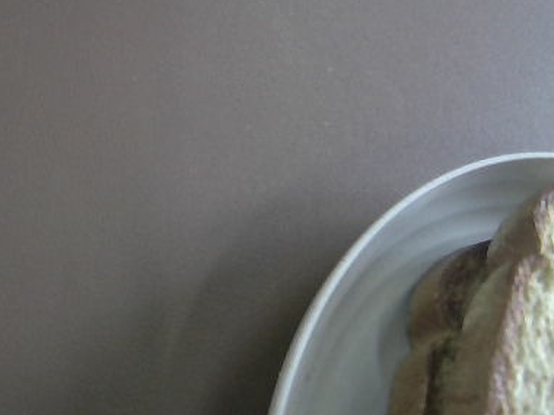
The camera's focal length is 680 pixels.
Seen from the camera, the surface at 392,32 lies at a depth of 23cm.
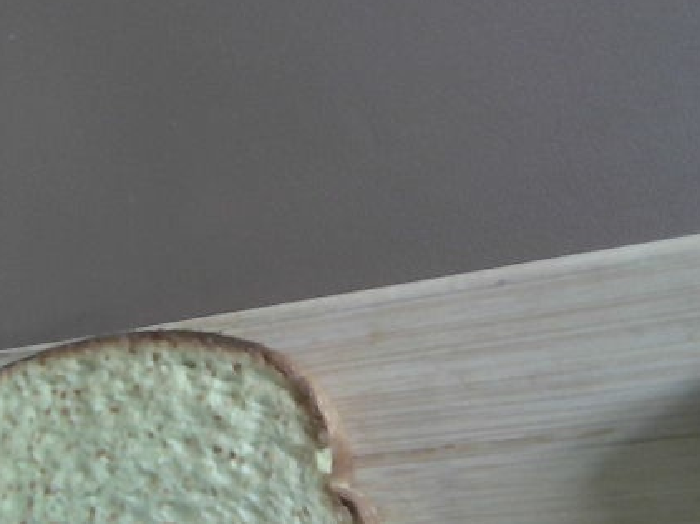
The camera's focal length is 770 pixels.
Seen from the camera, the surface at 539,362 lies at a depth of 18cm.
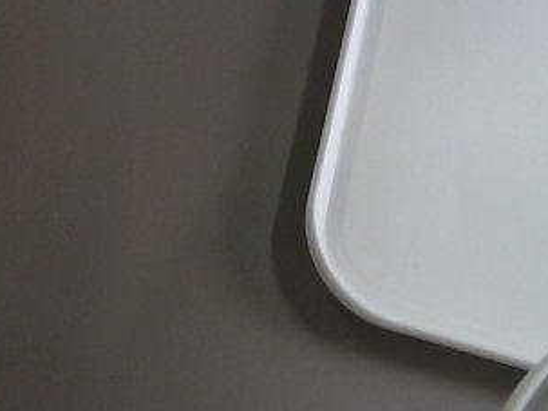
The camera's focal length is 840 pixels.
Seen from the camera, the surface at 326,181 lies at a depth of 27cm.
